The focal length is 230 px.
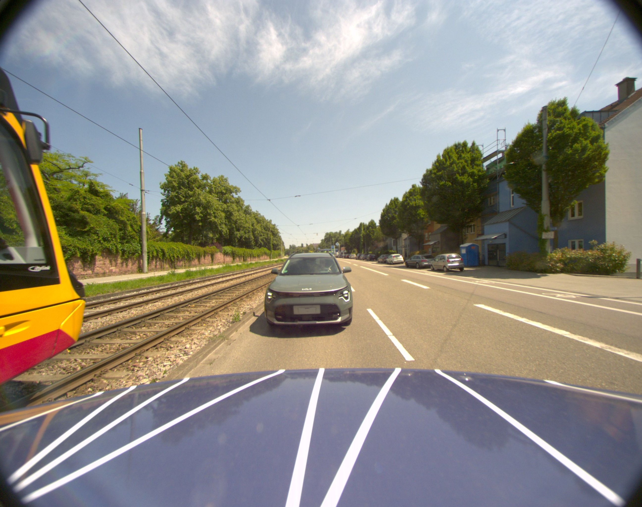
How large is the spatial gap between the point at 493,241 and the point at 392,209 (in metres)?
26.1

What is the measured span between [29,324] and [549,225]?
2640 centimetres

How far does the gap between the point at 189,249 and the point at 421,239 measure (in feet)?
109

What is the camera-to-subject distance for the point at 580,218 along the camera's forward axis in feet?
51.6

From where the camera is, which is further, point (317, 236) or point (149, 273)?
point (317, 236)

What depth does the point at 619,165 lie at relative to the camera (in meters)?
14.3

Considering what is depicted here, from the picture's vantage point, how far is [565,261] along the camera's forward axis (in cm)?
1384

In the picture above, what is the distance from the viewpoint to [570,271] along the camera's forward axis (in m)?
14.1

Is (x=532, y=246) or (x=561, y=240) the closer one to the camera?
(x=561, y=240)

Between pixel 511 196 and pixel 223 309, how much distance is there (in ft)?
82.2

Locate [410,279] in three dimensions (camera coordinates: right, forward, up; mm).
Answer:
(5097, 13054, -1377)

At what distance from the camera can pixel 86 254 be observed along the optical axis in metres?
13.8

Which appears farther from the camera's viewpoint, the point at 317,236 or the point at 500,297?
the point at 317,236

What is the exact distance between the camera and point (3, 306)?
202 centimetres

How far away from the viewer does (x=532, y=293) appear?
8.93 metres

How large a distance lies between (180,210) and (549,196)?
127ft

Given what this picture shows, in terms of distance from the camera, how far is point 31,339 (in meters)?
2.24

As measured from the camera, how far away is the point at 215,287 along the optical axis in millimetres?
12701

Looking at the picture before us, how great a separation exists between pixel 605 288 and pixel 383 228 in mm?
37865

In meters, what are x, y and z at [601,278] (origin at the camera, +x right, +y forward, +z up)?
(16.00, 12.94, -1.27)

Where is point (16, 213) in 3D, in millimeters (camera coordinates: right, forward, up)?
(-2963, 2186, 410)

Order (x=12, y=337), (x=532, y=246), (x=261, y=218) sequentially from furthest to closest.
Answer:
(x=261, y=218), (x=532, y=246), (x=12, y=337)

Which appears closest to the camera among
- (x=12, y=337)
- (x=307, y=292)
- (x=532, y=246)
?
(x=12, y=337)
